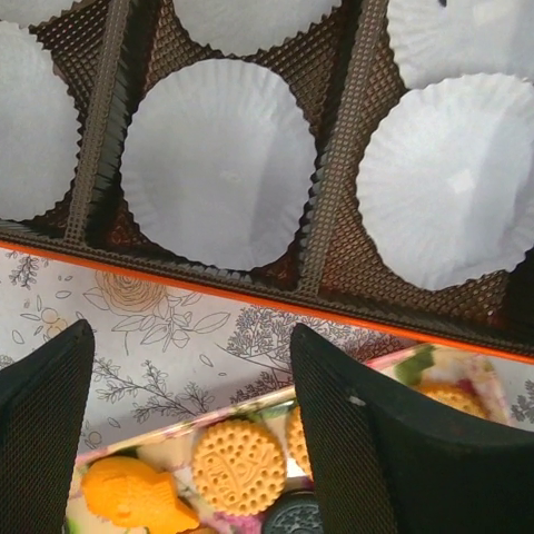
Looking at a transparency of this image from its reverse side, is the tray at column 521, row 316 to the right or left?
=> left
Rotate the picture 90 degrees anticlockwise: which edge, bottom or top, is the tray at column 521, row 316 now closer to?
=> top
